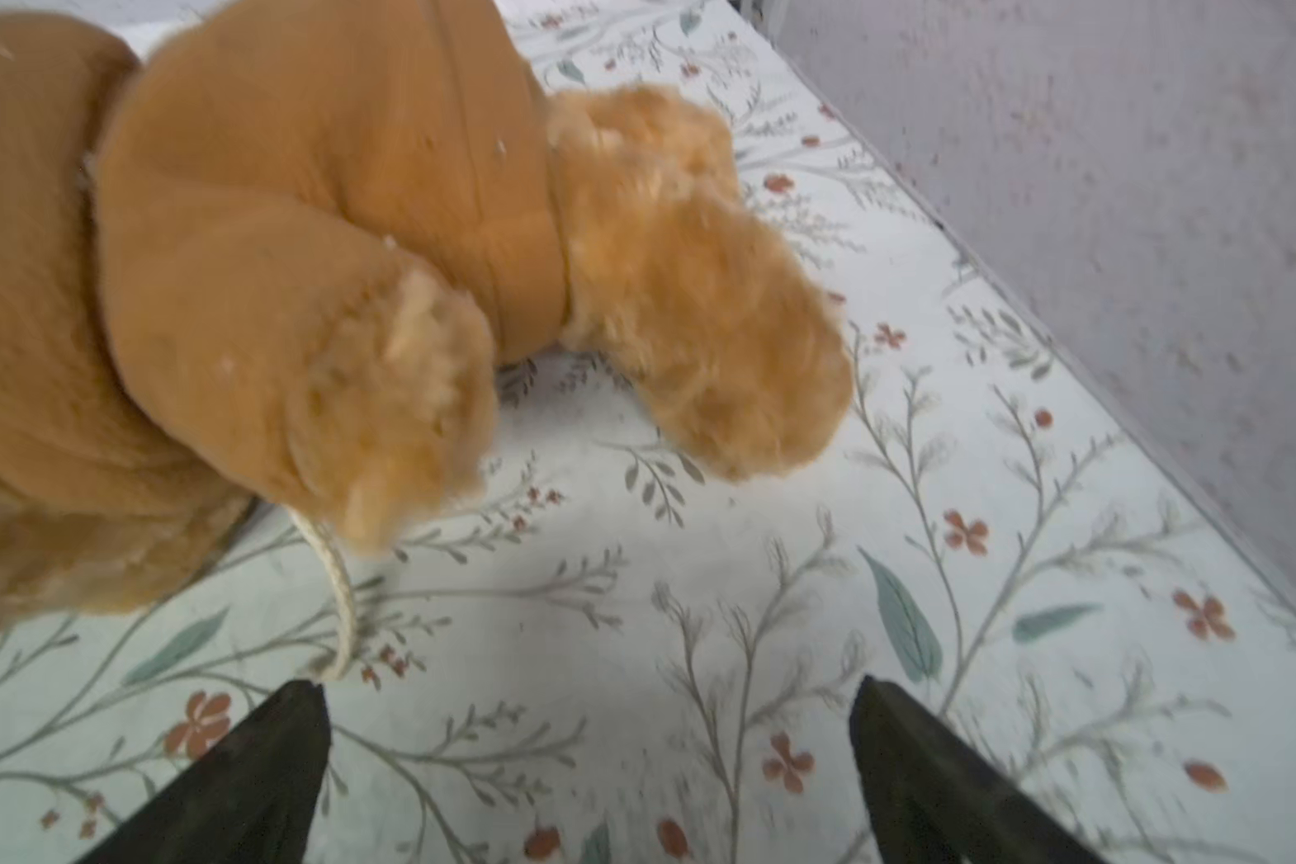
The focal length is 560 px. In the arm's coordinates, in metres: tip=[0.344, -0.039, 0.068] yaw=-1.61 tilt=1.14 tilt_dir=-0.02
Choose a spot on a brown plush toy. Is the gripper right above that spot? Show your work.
Brown plush toy: pixel (326, 227)
Going straight down, the gripper lands at: (602, 767)
Gap right in the picture ≈ -0.048 m
Gap up in the picture ≈ 0.063 m
Picture right, in the arm's axes = (cos(yaw), sin(yaw)) = (cos(-1.61), sin(-1.61)) = (-0.039, -0.999)
Picture up, in the arm's axes = (-sin(yaw), cos(yaw)) = (0.999, -0.039)
Move = gap right × picture right + gap up × picture up = -0.048 × (-0.039, -0.999) + 0.063 × (0.999, -0.039) = (0.065, 0.045) m
Target = tip + move = (0.344, -0.039) + (0.065, 0.045) = (0.409, 0.006) m
Distance to move = √(0.065² + 0.045²) = 0.079 m
Lined up (within 0.02 m)? 0.079 ≥ 0.02, so no
